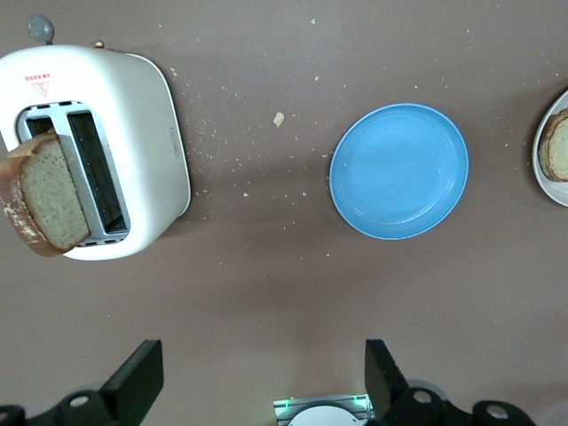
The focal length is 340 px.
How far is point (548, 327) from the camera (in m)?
0.607
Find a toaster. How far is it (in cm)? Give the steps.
Location: (103, 98)
Edge pixels: (69, 46), (119, 256)
Size in pixels = √((119 − 69)² + (256 − 46)²) = 216 px
Real size ≈ 21.4 cm
Distance = focal length × real size / size in pixels = 340 × 21.4 / 216 = 33.7 cm
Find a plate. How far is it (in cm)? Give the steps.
Location: (399, 169)
Edge pixels: (330, 171), (467, 171)
Size in pixels = 467 − 330 = 137 px
Real size ≈ 19.6 cm
Distance = focal length × real size / size in pixels = 340 × 19.6 / 137 = 48.6 cm
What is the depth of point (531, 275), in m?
0.571
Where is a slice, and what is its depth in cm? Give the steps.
Location: (38, 191)
Edge pixels: (21, 145), (58, 254)
Size in pixels = √((58 − 21)² + (254 − 145)²) = 115 px
Real size ≈ 10.4 cm
Distance = focal length × real size / size in pixels = 340 × 10.4 / 115 = 30.7 cm
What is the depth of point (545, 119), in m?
0.466
